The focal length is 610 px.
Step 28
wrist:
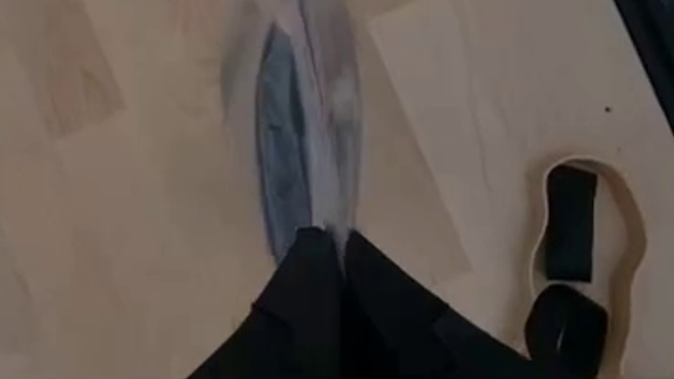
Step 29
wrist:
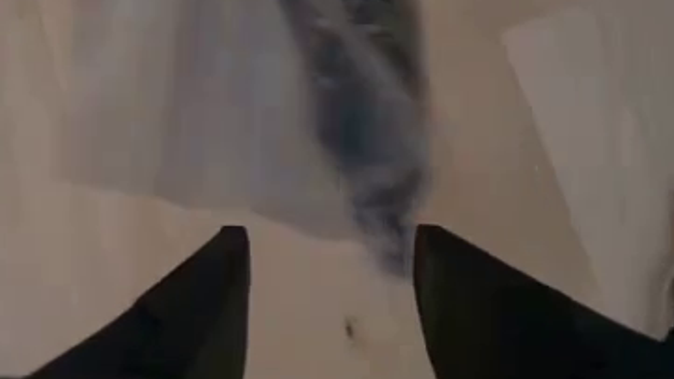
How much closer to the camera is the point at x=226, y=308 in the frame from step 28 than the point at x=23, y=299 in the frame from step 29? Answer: 70 mm
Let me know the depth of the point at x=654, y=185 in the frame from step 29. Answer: roughly 298 mm
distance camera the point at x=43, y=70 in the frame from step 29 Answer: roughly 375 mm
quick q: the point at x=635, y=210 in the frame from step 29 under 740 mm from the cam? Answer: yes
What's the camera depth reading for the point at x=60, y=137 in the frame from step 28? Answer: roughly 299 mm
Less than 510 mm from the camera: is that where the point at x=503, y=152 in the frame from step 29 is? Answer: yes
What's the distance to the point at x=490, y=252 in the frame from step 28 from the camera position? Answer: roughly 314 mm
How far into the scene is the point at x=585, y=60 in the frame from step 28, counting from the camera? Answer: roughly 309 mm
